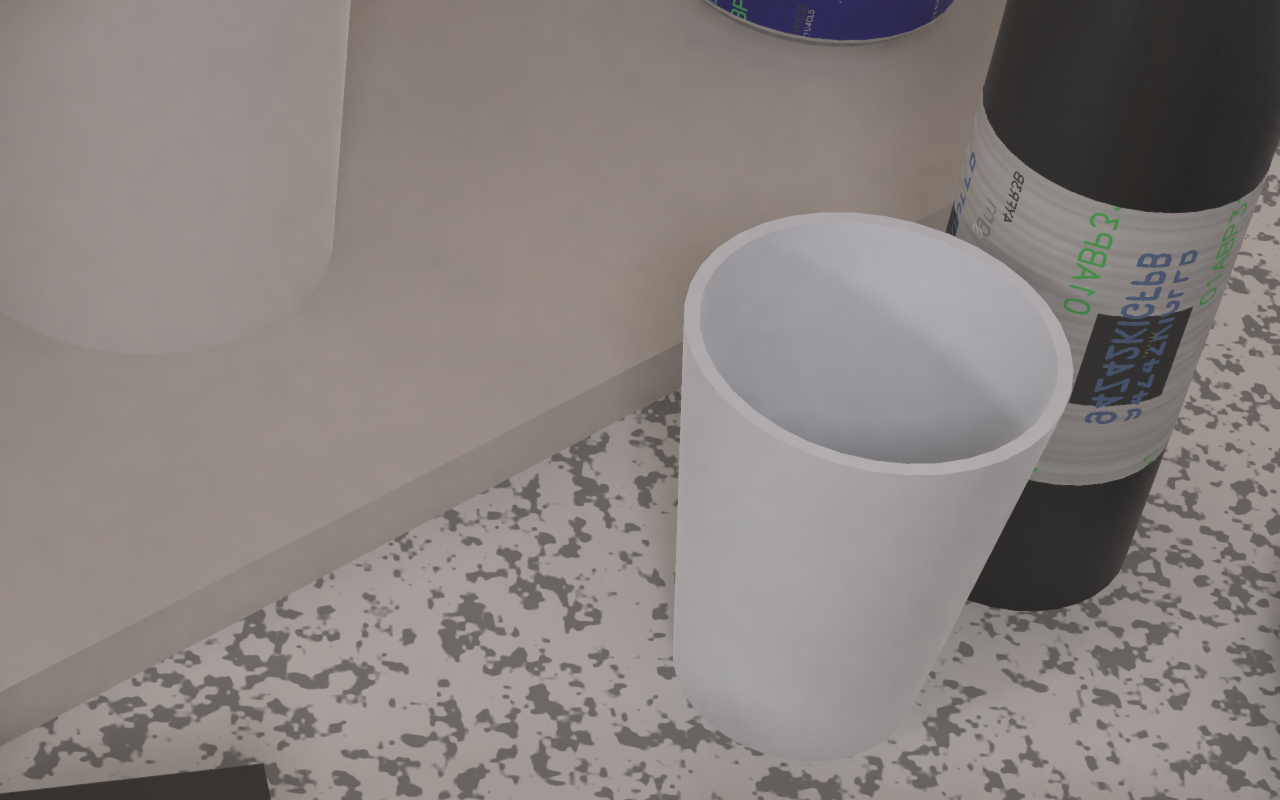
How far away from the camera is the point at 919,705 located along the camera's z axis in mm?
575

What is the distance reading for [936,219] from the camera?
0.680 meters

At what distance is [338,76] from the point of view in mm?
590

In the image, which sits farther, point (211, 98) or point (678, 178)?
point (678, 178)

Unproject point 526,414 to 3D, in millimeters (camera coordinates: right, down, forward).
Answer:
(-26, 3, 602)

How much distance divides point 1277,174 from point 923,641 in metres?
0.259

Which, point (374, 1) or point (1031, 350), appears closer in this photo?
point (1031, 350)

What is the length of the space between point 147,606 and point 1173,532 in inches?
9.44

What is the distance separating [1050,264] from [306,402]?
0.556 ft

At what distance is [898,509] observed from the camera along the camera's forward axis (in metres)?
0.495

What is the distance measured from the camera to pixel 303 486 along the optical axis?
1.888 ft

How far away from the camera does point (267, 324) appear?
611mm

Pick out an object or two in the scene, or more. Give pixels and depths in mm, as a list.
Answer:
- cup (818, 532): 502 mm

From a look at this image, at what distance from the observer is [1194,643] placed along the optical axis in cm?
60.0

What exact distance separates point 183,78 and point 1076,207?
0.603 ft

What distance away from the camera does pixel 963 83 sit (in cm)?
72.1

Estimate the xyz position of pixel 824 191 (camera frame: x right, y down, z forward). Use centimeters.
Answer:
(4.7, -5.3, 67.7)
